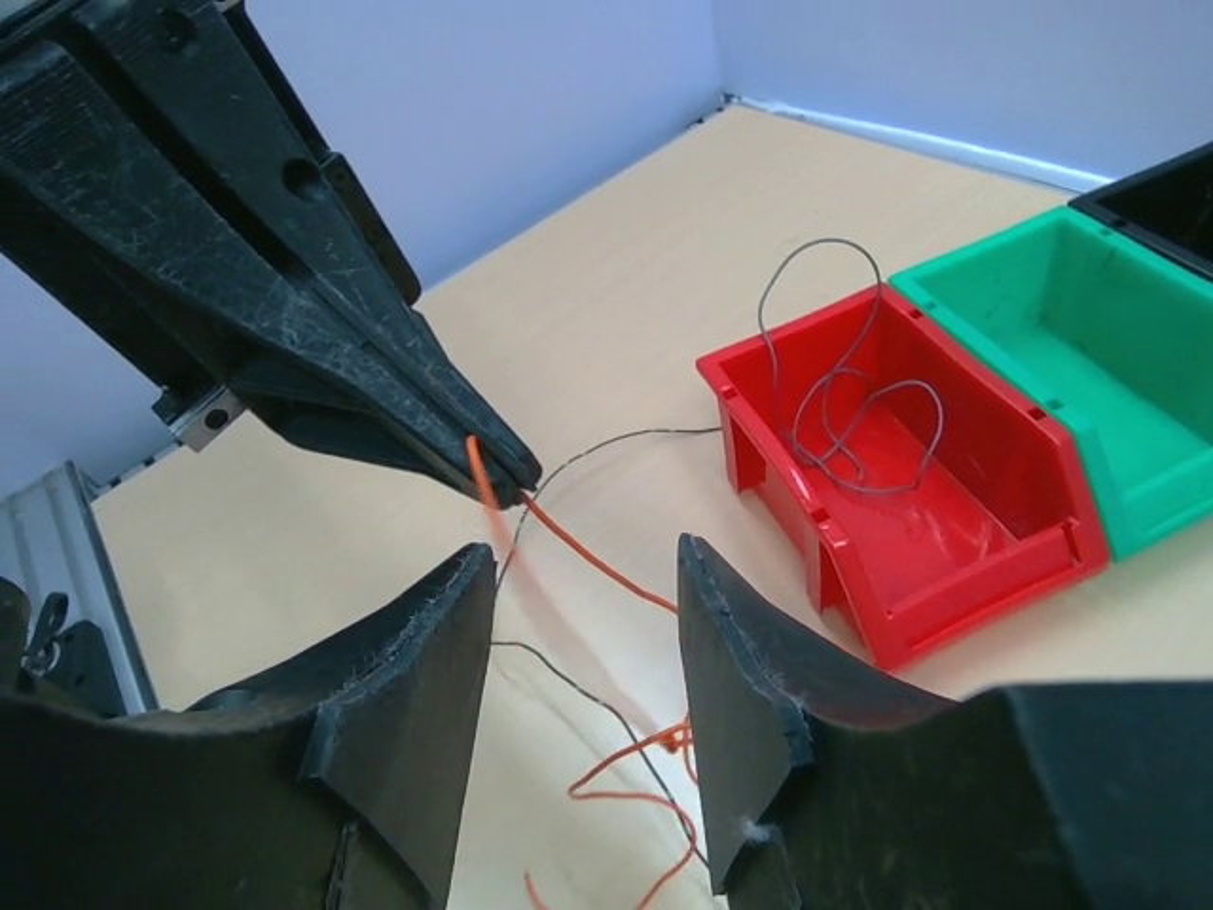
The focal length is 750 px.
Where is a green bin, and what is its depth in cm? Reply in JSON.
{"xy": [1081, 313], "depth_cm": 43.6}
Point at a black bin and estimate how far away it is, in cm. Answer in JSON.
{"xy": [1160, 207], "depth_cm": 43.9}
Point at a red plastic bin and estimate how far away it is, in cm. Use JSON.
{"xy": [999, 529], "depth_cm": 38.4}
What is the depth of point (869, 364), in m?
0.44
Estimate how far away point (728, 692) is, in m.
0.07
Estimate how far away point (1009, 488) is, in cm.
36.6
